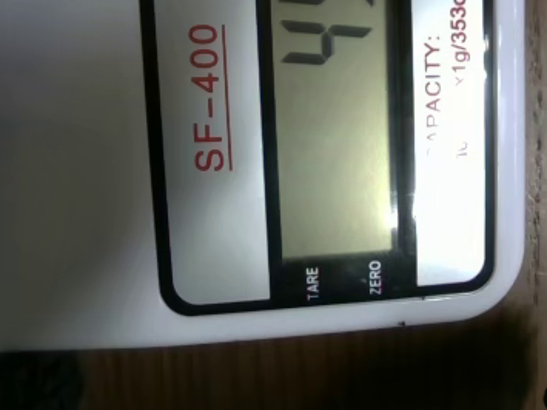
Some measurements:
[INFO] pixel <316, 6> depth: 3.3 inches
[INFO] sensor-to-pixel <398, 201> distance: 3.4 inches
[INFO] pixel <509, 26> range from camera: 3.3 inches
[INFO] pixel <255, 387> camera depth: 4.3 inches
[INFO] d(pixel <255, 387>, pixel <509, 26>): 3.4 inches
